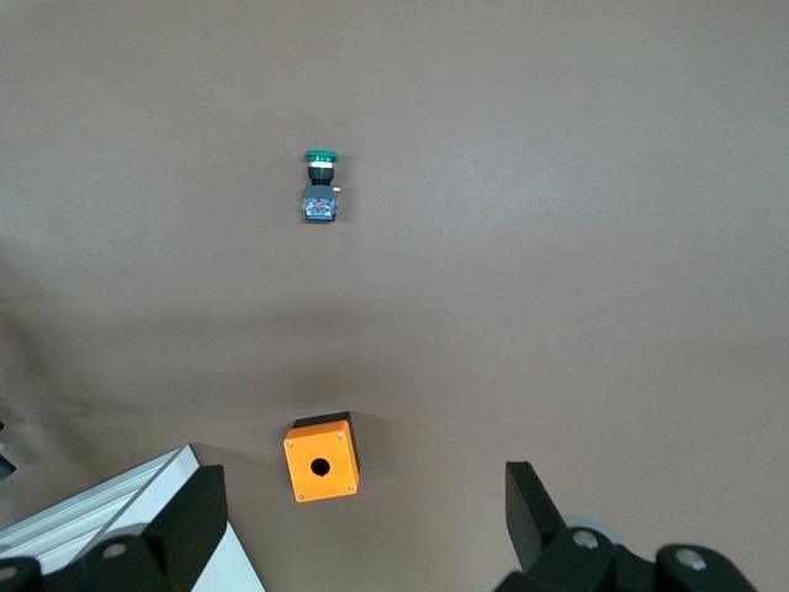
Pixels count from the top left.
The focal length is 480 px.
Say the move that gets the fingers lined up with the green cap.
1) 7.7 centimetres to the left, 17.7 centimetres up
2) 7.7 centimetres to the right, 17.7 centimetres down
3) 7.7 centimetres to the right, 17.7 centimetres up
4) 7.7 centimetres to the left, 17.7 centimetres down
1
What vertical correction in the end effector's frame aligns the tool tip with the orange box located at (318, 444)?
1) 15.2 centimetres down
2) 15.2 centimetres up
1
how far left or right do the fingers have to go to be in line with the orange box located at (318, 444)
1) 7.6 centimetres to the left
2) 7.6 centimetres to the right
1
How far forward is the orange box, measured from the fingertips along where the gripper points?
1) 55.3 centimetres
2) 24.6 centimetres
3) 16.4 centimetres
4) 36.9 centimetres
4
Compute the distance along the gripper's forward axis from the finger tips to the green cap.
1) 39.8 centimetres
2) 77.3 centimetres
1
